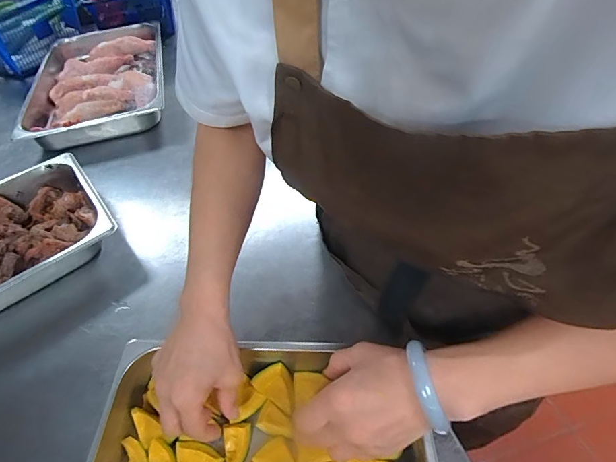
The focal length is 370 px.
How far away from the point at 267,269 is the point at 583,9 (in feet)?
1.458

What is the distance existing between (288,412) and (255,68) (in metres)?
0.342

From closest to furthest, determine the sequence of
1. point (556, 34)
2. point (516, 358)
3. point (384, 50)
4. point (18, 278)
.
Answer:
1. point (556, 34)
2. point (384, 50)
3. point (516, 358)
4. point (18, 278)

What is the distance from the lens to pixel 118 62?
3.142 feet

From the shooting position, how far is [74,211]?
602 millimetres

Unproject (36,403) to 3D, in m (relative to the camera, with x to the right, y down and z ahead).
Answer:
(-0.338, 0.215, 0.431)

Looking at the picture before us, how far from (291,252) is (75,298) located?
340 millimetres

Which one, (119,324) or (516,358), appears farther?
(119,324)

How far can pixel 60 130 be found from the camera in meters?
0.717

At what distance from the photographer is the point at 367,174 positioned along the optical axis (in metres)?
0.244

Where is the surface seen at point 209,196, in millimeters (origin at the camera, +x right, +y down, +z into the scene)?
(-102, -36, 374)

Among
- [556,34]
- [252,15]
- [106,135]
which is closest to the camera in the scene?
[556,34]

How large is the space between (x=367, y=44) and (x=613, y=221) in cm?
15.3

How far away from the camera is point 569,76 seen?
0.168m

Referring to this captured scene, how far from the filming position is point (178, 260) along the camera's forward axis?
0.565 m

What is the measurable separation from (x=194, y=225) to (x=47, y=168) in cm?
45.2

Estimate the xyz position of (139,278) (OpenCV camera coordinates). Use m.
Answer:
(-0.261, 0.073, 0.550)

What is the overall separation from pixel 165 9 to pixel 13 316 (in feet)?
3.174

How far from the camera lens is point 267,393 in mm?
404

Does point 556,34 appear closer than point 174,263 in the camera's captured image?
Yes

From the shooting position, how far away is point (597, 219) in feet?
0.666

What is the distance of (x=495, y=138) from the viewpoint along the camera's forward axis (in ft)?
0.595

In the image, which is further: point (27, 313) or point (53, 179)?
point (53, 179)
